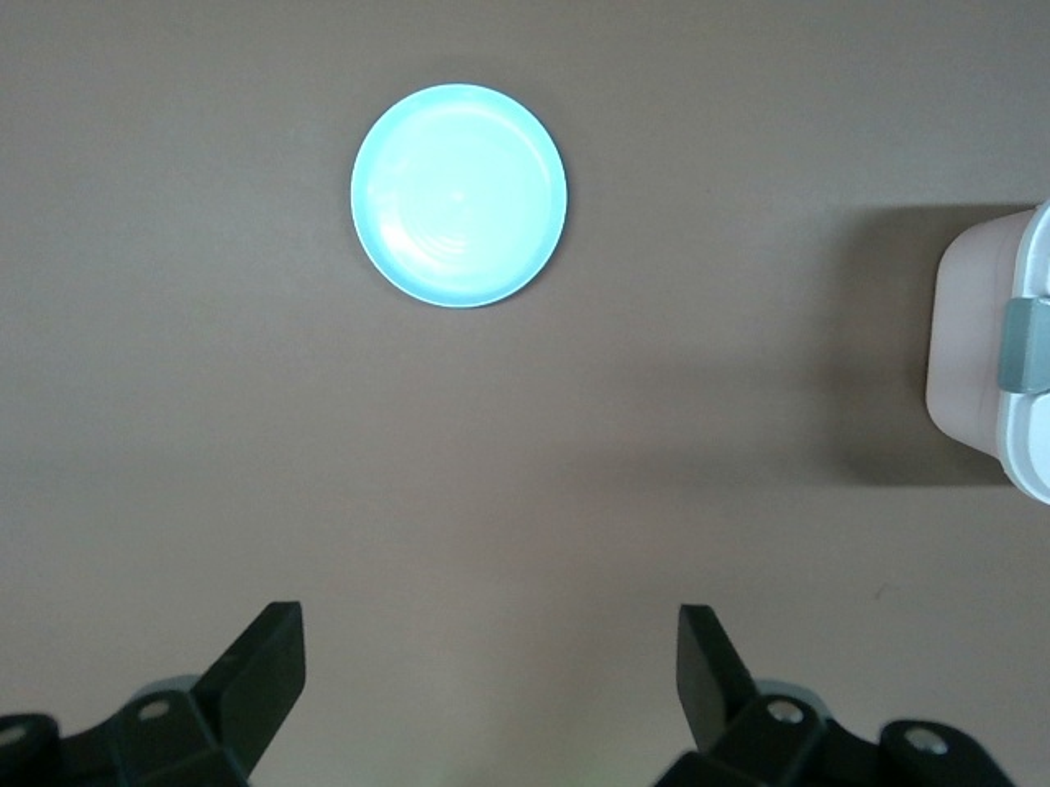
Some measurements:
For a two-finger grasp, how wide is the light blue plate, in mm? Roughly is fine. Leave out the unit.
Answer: 186
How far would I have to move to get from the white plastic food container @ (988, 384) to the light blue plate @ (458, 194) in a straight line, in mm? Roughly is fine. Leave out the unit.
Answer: 450
